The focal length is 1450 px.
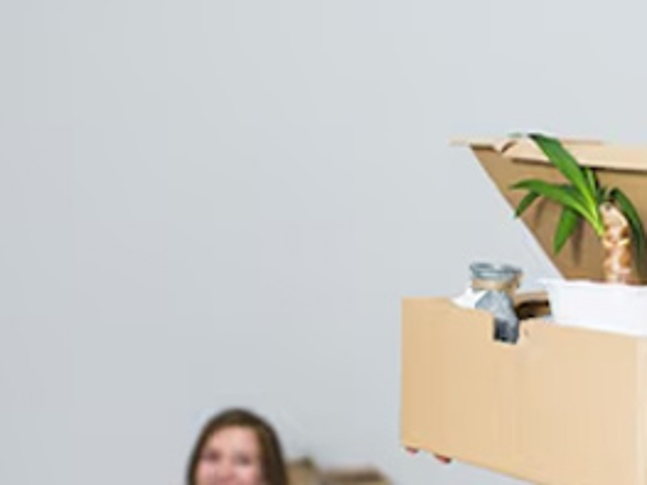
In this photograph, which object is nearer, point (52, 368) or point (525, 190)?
point (525, 190)

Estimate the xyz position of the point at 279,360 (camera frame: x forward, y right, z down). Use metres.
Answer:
(3.83, -0.12, 0.31)

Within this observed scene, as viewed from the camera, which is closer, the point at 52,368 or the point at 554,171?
the point at 554,171

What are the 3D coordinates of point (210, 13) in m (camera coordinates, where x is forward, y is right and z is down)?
(3.82, -0.29, -0.59)

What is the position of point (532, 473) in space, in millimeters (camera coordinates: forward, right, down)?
(1217, 178, 197)

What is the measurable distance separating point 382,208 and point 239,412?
4.03 ft

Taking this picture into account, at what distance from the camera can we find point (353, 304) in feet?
12.3

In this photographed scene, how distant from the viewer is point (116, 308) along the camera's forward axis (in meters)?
3.97

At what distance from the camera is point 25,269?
404 cm

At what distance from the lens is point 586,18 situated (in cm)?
356

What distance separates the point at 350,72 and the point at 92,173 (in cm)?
77

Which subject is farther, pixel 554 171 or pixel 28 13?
pixel 28 13

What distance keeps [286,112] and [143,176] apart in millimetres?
434

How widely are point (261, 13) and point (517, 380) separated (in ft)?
8.75

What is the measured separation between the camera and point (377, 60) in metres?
3.71

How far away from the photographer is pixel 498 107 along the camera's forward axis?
3.63 m

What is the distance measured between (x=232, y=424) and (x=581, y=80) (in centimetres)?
149

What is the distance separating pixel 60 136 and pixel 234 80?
520 millimetres

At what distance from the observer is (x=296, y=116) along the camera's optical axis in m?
3.77

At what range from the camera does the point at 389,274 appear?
3736mm

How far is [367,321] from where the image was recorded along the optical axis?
3.76 metres
